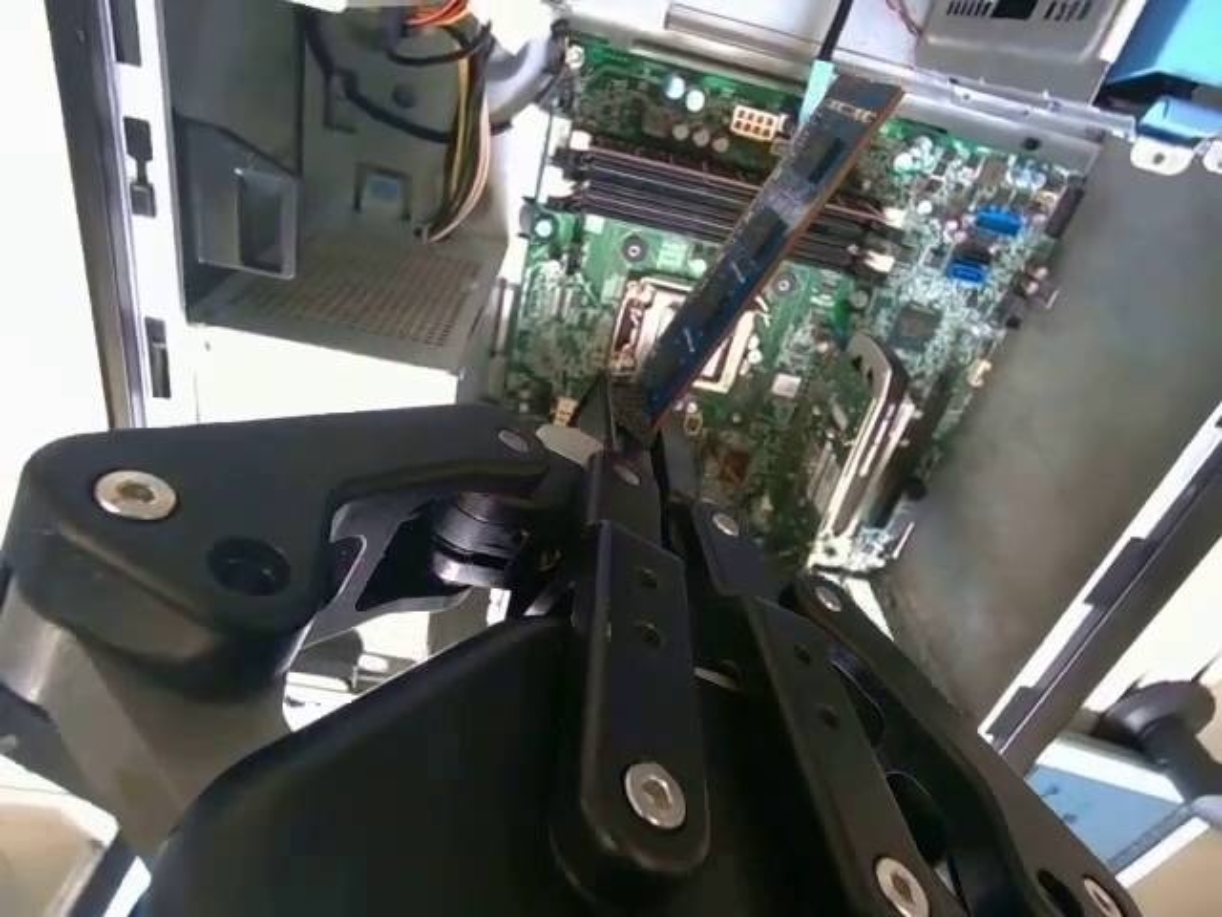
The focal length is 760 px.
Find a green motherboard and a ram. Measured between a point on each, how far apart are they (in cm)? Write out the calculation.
Green motherboard: pixel (917, 287), depth ~ 36.9 cm
Ram: pixel (764, 237), depth ~ 13.8 cm
Offset across the image ~ 13.0 cm
Depth offset = 36.9 - 13.8 = 23.1 cm
Distance = sqrt(offset across the image**2 + depth offset**2) = sqrt(13.0**2 + 23.1**2) = 26.5 cm
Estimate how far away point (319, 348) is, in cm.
23.2
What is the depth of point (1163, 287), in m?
0.290
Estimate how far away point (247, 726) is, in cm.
6.4
